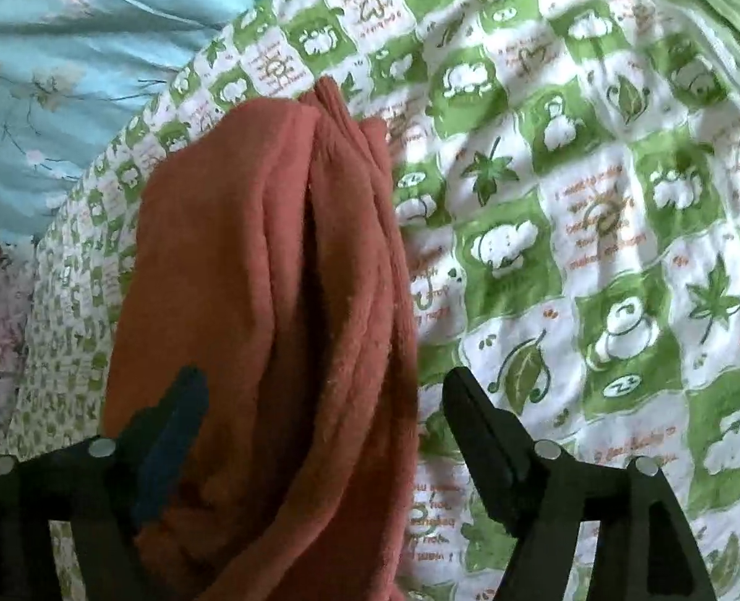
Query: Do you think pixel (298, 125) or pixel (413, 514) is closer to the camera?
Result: pixel (413, 514)
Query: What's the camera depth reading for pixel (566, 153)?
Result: 13.5 cm
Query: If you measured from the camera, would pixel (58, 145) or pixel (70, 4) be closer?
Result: pixel (70, 4)
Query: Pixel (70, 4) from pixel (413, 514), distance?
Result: 40.9 cm
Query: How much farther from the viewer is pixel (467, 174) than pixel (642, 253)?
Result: 4.7 cm
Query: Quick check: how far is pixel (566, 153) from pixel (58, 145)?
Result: 50.6 cm
